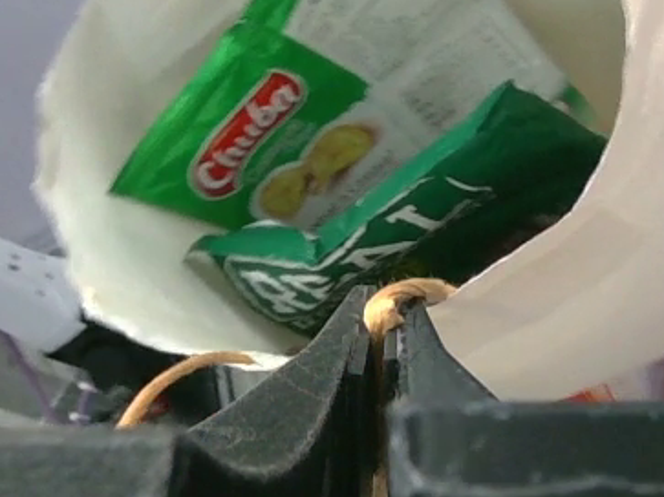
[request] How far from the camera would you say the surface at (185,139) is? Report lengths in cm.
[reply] 33.4 cm
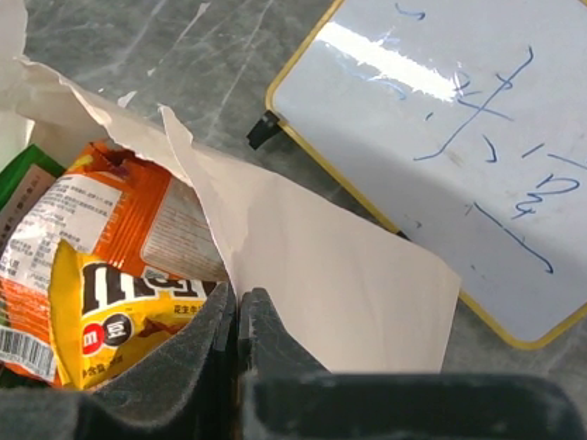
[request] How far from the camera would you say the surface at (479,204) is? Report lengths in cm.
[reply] 42.6 cm
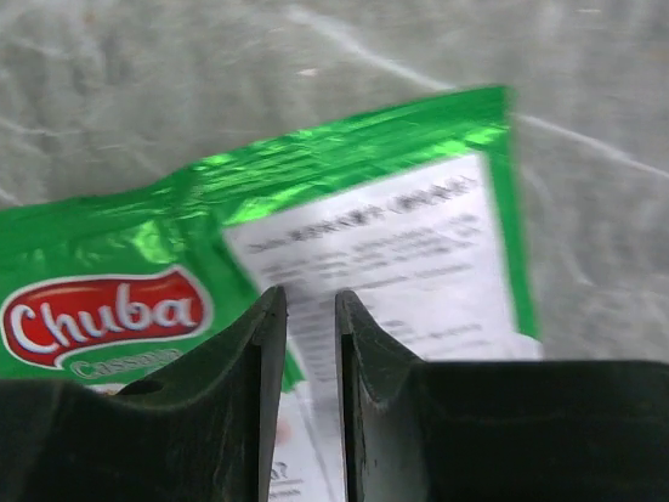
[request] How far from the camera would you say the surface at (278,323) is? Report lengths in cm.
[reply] 12.5 cm
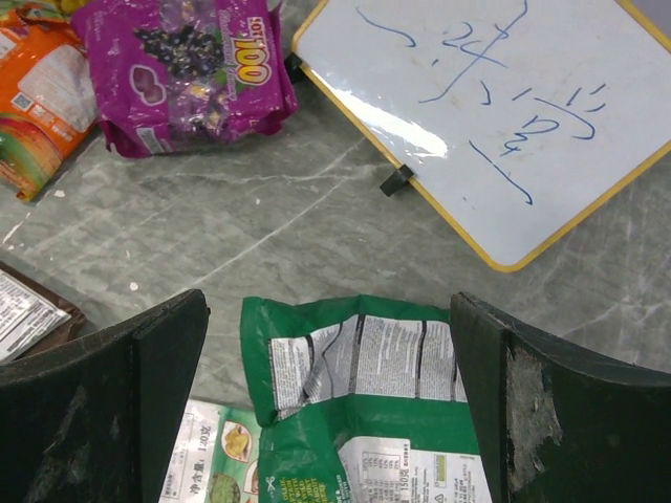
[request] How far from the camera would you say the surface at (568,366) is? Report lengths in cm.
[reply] 7.8 cm
